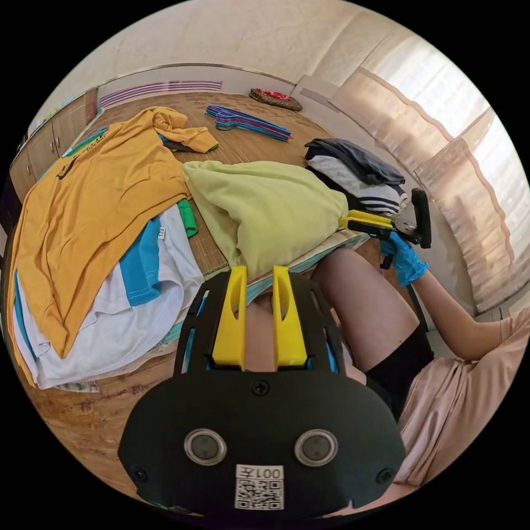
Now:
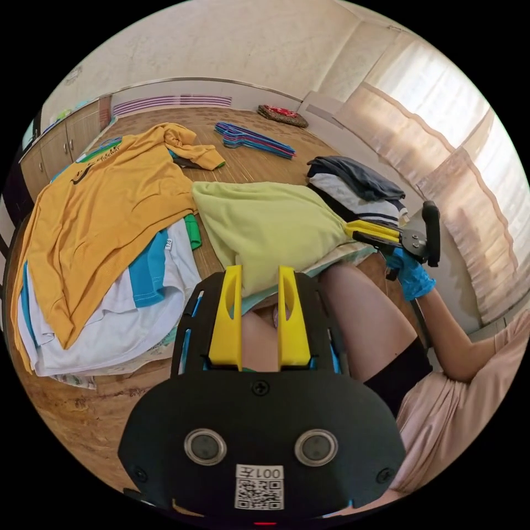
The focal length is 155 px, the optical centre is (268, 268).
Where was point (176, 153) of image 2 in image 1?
[166, 137]
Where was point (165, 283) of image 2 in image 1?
[160, 277]
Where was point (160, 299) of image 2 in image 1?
[156, 295]
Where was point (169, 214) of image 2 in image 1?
[161, 200]
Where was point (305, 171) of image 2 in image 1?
[303, 153]
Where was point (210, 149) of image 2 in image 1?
[202, 131]
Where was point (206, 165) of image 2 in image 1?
[198, 148]
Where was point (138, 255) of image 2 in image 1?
[129, 247]
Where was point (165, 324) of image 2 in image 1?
[164, 323]
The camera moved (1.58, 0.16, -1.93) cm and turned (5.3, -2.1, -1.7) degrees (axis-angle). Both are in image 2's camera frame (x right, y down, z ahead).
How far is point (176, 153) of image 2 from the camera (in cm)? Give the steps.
Match in image 1: (166, 137)
Lens distortion: too large to triangulate
Depth by eye ≈ 33.6 cm
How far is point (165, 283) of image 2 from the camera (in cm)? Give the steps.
Match in image 1: (160, 277)
Lens distortion: too large to triangulate
Depth by eye ≈ 17.1 cm
